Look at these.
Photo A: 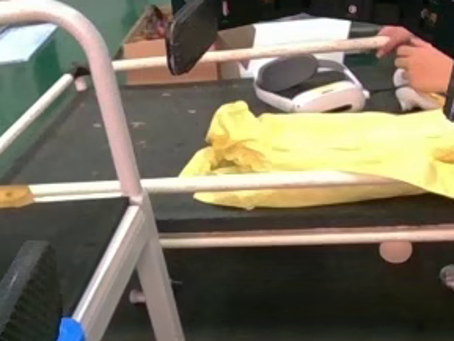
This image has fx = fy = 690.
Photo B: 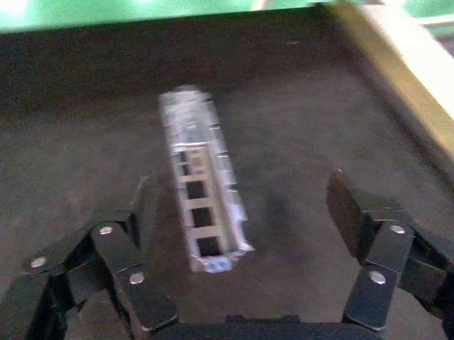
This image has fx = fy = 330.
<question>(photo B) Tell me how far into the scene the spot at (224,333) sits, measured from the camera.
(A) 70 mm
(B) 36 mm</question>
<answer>(A) 70 mm</answer>
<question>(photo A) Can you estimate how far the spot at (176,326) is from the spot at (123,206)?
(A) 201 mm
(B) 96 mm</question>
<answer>(A) 201 mm</answer>
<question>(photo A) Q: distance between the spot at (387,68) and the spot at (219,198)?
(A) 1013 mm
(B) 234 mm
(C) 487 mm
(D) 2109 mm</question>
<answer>(C) 487 mm</answer>
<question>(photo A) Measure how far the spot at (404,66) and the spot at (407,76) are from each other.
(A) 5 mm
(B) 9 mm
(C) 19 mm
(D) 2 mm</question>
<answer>(C) 19 mm</answer>
